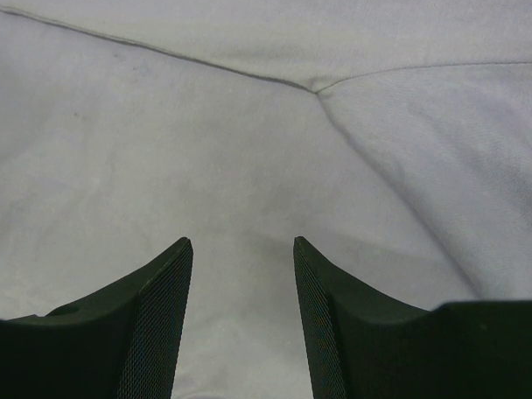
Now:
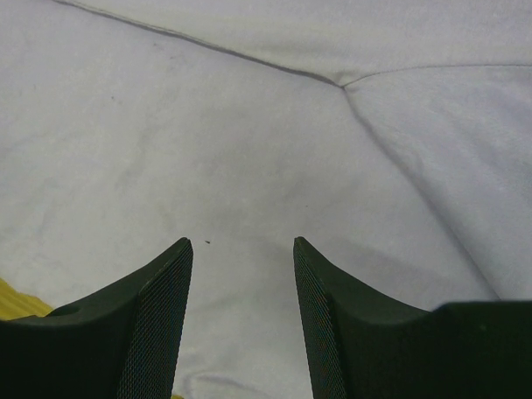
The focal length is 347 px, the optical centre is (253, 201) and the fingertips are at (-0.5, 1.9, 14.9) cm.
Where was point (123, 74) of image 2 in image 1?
[85, 88]
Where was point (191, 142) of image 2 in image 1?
[162, 157]
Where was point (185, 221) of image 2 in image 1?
[163, 240]
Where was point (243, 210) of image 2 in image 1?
[223, 225]
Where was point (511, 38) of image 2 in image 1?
[488, 34]
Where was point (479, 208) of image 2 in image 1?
[464, 215]
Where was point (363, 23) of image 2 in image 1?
[334, 23]
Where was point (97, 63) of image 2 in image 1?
[55, 77]
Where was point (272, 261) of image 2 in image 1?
[255, 277]
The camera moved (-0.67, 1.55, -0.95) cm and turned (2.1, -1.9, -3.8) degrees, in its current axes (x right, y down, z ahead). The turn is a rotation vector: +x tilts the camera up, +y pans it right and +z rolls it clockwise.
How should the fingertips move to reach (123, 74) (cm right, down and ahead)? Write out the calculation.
Match in image 1: (85, 88)
Lens distortion: small
With the camera's turn undone = (85, 88) rotated by (-2.1, 1.9, 3.8) degrees = (108, 93)
Shift in y = 93 - 74 = 19 px
Pixels from centre = 93 - 201 = -108 px
Depth = (focal length × move down - pixels from centre × move ahead) / shift = (347 × 1.55 - (-108) × (-0.95)) / 19 = (537.85 - 102.6) / 19 = 435.25 / 19 = 22.9 cm
Right of the camera = (x - centre x) × depth / focal length = (123 - 253) × 22.9 / 347 = -8.6 cm
Down from the camera = (y - centre y) × depth / focal length = (74 - 201) × 22.9 / 347 = -8.4 cm
Offset = (right, down, depth) - fingertips = (-8.6, -8.4, 22.9) - (-0.5, 1.9, 14.9) = (-8.1, -10.3, 8.0) cm
Between the fingers? no
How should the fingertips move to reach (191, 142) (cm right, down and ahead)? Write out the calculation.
Match in image 1: (162, 157)
Lens distortion: small
With the camera's turn undone = (162, 157) rotated by (-2.1, 1.9, 3.8) degrees = (177, 165)
Shift in y = 165 - 142 = 23 px
Pixels from centre = 165 - 201 = -36 px
Depth = (focal length × move down - pixels from centre × move ahead) / shift = (347 × 1.55 - (-36) × (-0.95)) / 23 = (537.85 - 34.2) / 23 = 503.65 / 23 = 21.9 cm
Right of the camera = (x - centre x) × depth / focal length = (191 - 253) × 21.9 / 347 = -3.9 cm
Down from the camera = (y - centre y) × depth / focal length = (142 - 201) × 21.9 / 347 = -3.7 cm
Offset = (right, down, depth) - fingertips = (-3.9, -3.7, 21.9) - (-0.5, 1.9, 14.9) = (-3.4, -5.6, 7.0) cm
Between the fingers? no
